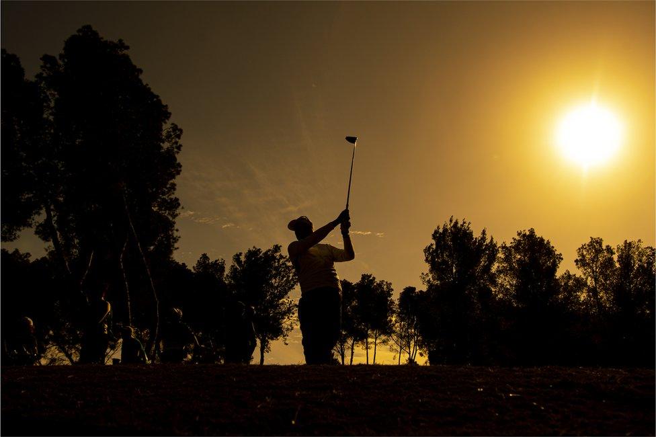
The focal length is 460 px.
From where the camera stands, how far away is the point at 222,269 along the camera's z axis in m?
46.2

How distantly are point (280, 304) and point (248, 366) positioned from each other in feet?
122

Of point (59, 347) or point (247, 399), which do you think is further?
point (59, 347)

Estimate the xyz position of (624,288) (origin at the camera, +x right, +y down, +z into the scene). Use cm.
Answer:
(2125, 503, 3272)

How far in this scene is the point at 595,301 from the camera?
111ft

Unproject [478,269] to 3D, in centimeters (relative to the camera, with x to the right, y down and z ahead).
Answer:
(1212, 415, 3684)

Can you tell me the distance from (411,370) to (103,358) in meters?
13.1

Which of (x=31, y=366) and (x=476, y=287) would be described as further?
(x=476, y=287)

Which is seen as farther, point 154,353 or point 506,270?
point 506,270

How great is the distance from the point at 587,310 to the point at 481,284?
7579mm

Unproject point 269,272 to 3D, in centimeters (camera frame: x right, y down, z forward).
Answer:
(-560, 521, 4397)

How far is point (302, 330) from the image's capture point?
6516mm

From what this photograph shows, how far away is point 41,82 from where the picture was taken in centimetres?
1930

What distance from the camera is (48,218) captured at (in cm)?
1942

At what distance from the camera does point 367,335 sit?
55.8 metres

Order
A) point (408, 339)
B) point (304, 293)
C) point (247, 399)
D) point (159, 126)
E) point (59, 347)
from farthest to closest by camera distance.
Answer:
1. point (408, 339)
2. point (59, 347)
3. point (159, 126)
4. point (304, 293)
5. point (247, 399)

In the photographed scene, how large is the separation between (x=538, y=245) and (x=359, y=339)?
88.5ft

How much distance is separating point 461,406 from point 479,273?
3437 centimetres

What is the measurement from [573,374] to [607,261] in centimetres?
3368

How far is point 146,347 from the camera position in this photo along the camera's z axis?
34.2 meters

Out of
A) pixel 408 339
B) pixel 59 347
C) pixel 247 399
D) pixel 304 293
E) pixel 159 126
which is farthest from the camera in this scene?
pixel 408 339

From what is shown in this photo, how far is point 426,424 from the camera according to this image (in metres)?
3.84

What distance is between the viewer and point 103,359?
15227 millimetres
